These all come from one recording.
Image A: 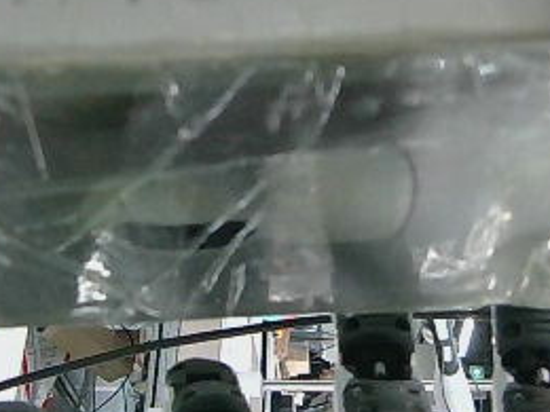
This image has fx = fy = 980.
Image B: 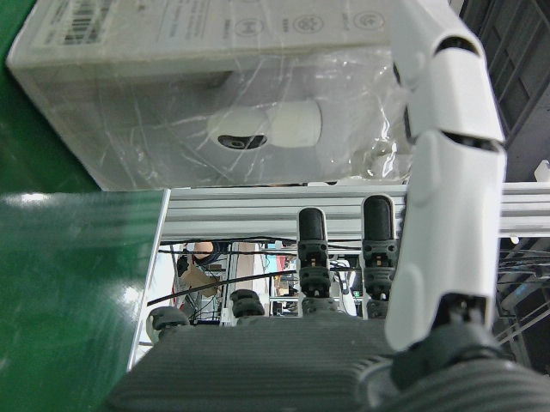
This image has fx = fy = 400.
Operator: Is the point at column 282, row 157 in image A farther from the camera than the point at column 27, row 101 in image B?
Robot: No
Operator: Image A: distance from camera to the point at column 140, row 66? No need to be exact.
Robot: About 98 millimetres
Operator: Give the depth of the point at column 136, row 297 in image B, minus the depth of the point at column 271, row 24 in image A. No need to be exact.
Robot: 156 millimetres
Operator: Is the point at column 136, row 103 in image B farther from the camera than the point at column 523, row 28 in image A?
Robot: Yes
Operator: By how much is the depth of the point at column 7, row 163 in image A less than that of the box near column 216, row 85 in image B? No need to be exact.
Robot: 22 millimetres
